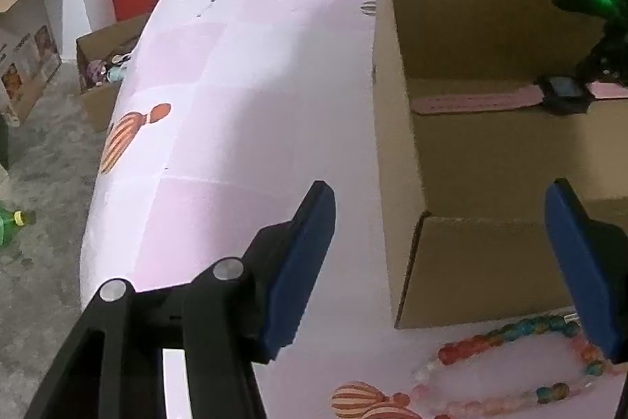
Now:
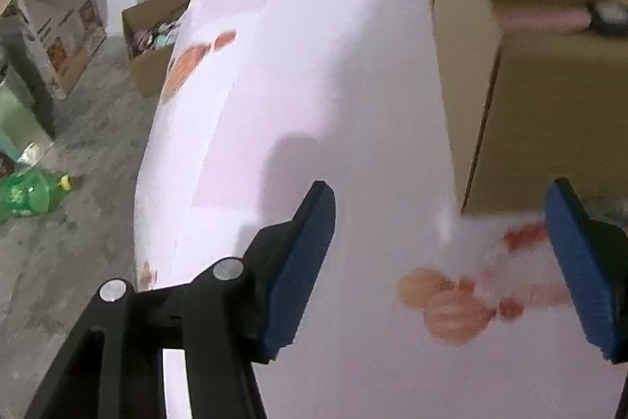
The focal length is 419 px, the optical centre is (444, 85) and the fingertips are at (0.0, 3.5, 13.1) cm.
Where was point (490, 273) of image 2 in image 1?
[424, 388]
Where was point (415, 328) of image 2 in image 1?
out of view
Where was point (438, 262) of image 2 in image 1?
[372, 376]
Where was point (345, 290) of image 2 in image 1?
[286, 390]
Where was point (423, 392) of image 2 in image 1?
out of view
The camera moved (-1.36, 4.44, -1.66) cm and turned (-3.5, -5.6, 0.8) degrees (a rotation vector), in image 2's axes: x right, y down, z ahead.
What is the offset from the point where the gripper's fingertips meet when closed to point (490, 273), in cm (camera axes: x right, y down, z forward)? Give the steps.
Match in image 1: (424, 388)
Lens distortion: too large to triangulate
Depth ~ 19.0 cm
Right of the camera ~ 2.3 cm
Down from the camera ~ 9.3 cm
From the fingertips = (right, down, depth) - fingertips = (2.3, 9.3, 19.0) - (0.0, 3.5, 13.1) = (2.3, 5.8, 5.9) cm
Would the fingertips close on that exact spot? no
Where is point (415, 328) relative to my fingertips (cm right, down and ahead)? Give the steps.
Match in image 1: out of view, so can't triangulate
Depth ~ 16.7 cm
Right of the camera ~ -1.3 cm
Down from the camera ~ 11.0 cm
From the fingertips = (right, down, depth) - fingertips = (-1.3, 11.0, 16.7) - (0.0, 3.5, 13.1) = (-1.3, 7.5, 3.6) cm
Would the fingertips close on that exact spot? no
